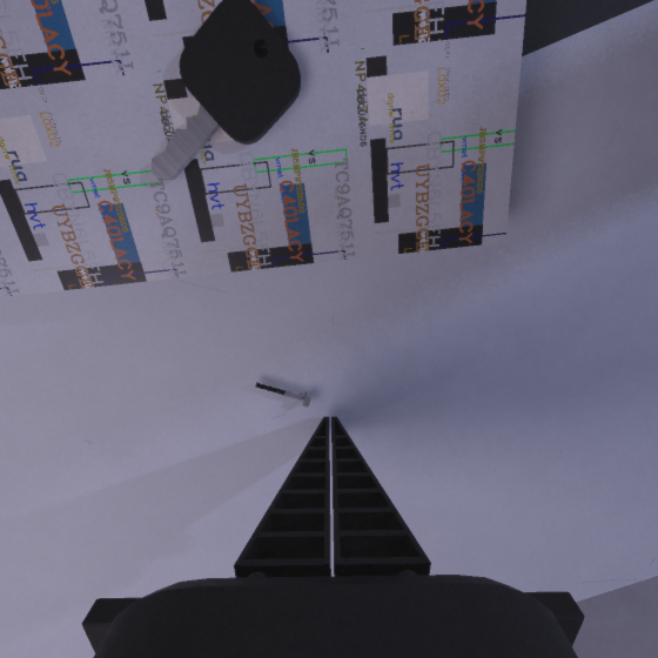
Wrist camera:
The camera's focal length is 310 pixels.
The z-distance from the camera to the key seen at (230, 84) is 3.3 inches.
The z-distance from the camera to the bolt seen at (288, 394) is 5.7 inches.
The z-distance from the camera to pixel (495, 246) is 5.1 inches.
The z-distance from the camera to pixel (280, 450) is 6.3 inches.
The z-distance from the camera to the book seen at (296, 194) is 3.8 inches.
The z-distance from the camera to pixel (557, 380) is 6.0 inches.
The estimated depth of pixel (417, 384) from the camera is 5.9 inches.
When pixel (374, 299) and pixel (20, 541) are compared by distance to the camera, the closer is pixel (374, 299).
